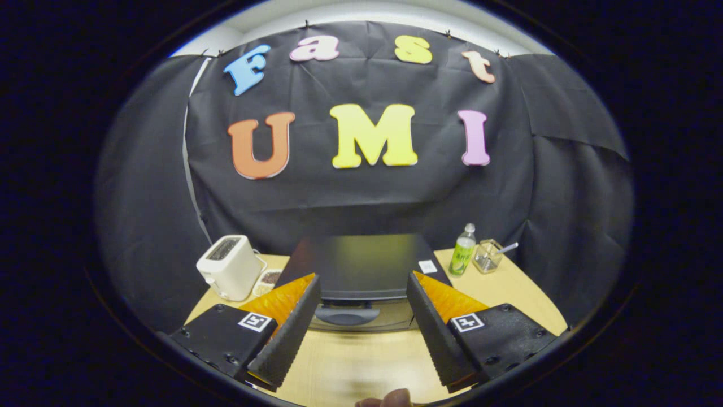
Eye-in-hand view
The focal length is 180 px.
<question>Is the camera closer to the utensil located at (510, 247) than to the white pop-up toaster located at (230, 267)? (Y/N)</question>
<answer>N</answer>
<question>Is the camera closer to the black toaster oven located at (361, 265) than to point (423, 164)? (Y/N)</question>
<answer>Y</answer>
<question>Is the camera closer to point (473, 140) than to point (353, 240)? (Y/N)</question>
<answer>N</answer>
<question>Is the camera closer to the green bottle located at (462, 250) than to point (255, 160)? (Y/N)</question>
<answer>Y</answer>
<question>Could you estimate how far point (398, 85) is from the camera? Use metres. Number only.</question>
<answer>0.623</answer>
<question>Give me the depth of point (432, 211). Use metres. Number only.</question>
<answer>0.749</answer>
